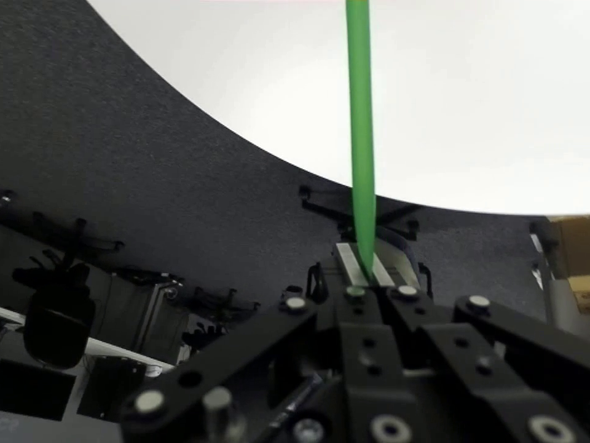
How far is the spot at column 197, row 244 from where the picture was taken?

320cm

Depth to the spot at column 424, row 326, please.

11cm

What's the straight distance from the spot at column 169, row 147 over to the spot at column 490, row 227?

168cm

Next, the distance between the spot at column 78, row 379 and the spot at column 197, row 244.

189cm

